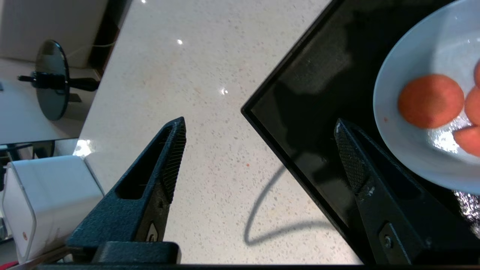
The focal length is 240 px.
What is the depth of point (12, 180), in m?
0.447
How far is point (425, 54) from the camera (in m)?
0.177
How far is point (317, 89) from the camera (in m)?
0.252
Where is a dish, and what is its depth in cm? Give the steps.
Position in the image: (393, 142)
Endpoints: (426, 17), (426, 179)
Apparent size = 179 - 17 = 162 px
Actual size: about 10.9 cm
Distance from the camera = focal length * actual size / apparent size = 240 * 10.9 / 162 = 16.1 cm
